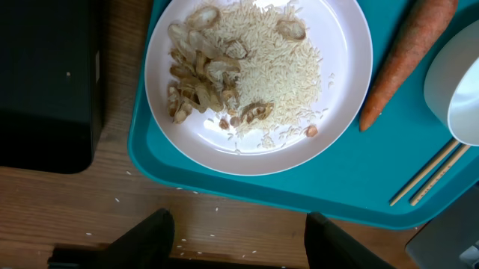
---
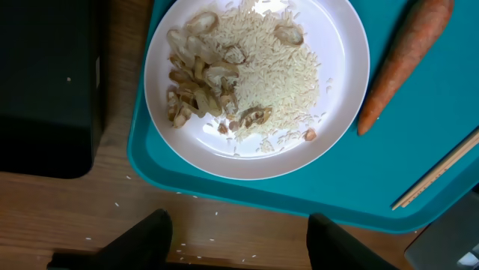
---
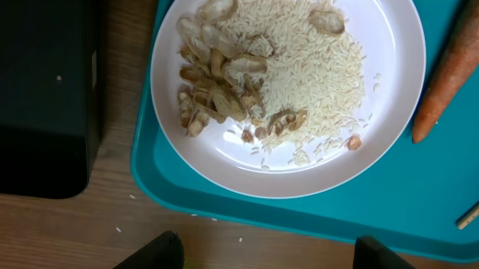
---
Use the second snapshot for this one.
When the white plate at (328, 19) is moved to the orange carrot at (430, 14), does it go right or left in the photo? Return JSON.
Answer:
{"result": "right"}
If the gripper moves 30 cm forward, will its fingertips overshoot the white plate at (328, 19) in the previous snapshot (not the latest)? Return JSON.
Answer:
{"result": true}
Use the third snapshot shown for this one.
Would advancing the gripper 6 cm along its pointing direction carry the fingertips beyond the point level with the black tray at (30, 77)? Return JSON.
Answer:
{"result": false}
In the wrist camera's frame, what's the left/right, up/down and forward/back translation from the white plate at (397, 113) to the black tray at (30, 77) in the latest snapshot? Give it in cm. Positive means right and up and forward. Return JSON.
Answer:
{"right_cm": -26.3, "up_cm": 2.2, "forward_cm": -2.7}
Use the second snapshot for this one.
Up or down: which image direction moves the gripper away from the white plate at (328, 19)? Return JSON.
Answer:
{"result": "down"}
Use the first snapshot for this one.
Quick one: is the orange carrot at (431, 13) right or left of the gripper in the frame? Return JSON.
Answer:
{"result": "right"}
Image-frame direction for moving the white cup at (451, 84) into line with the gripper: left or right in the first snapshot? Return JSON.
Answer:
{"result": "left"}
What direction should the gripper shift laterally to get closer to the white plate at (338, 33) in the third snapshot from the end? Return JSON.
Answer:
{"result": "right"}
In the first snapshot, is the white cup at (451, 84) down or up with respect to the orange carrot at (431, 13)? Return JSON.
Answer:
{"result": "down"}
